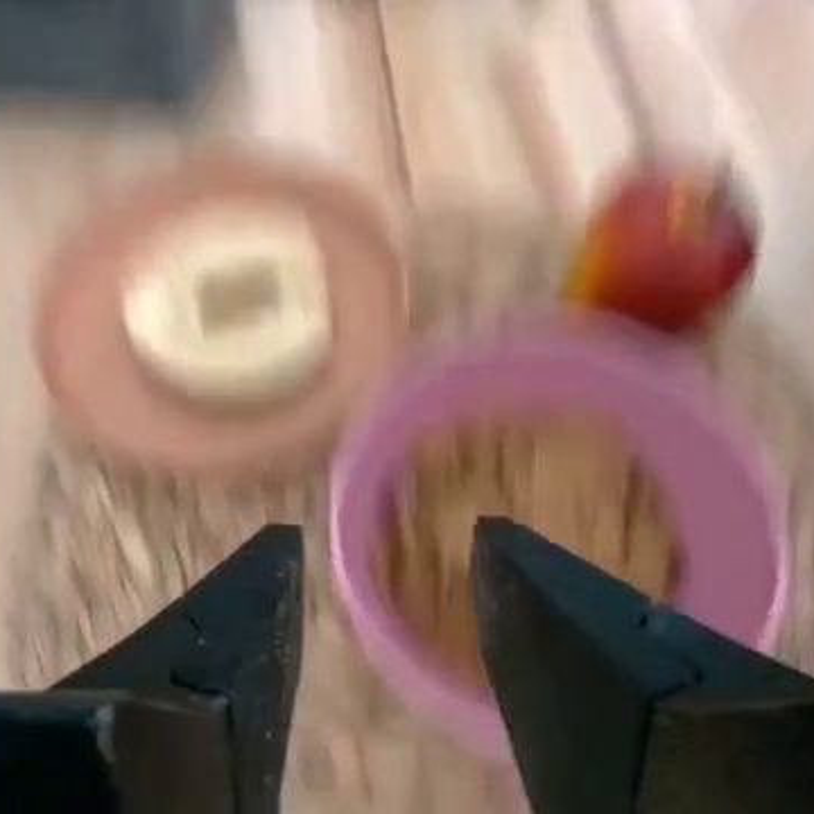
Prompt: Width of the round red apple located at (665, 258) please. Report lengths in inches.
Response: About 2.5 in

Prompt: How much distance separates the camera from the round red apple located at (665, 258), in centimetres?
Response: About 28.5 cm

